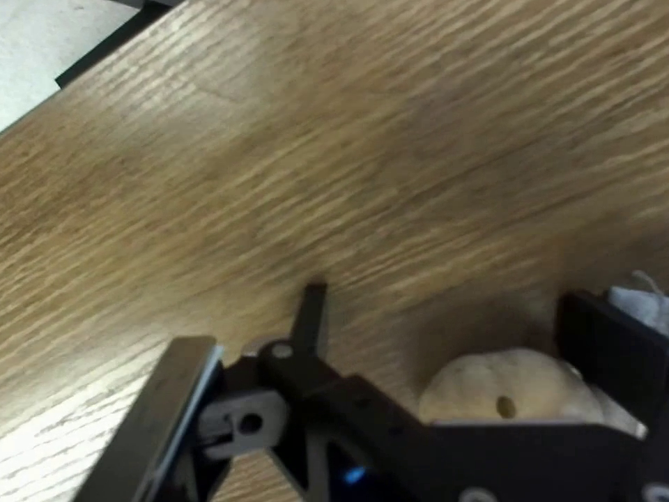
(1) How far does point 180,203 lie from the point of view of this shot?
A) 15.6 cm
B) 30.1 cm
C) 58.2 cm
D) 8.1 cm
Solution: A) 15.6 cm
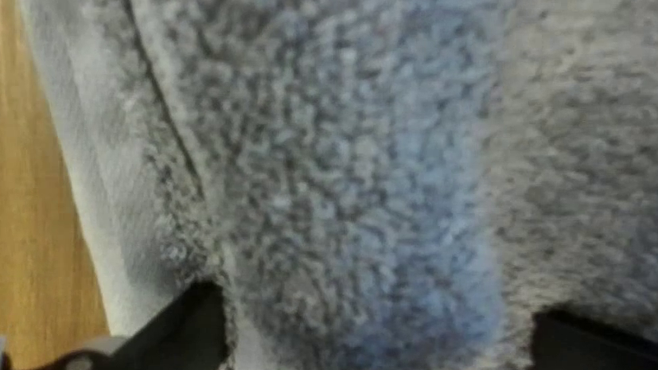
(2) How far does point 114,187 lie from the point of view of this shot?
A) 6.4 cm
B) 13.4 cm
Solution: B) 13.4 cm
